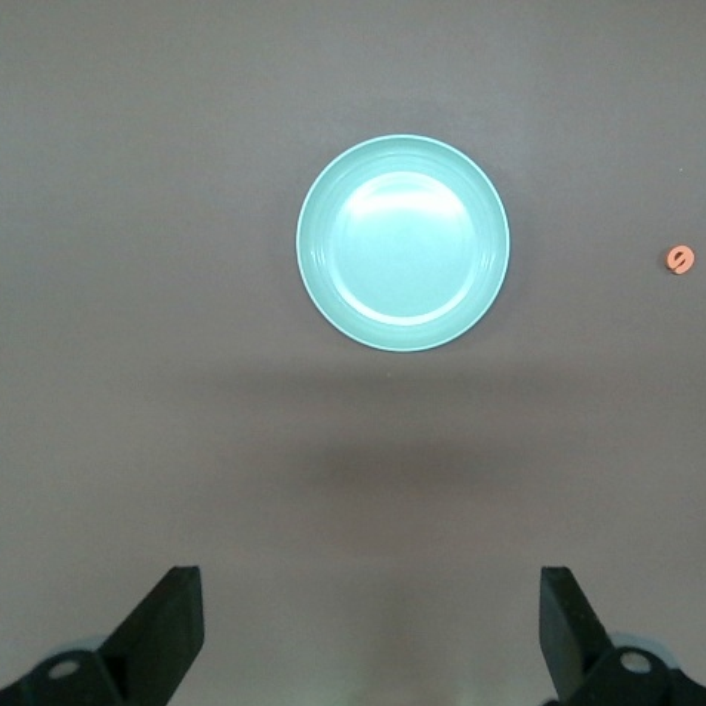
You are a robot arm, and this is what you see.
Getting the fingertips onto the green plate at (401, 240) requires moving 0.3 cm right, 14.3 cm up and 39.6 cm forward.
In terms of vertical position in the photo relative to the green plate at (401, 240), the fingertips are further down.
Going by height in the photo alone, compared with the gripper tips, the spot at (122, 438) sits higher.
